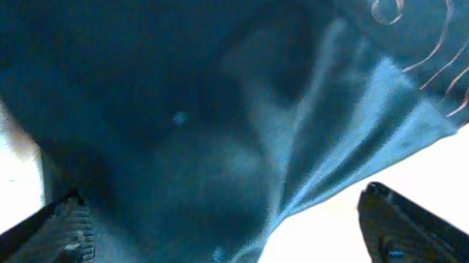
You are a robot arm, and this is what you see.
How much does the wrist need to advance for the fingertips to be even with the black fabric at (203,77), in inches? 0.9 in.
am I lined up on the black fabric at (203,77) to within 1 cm No.
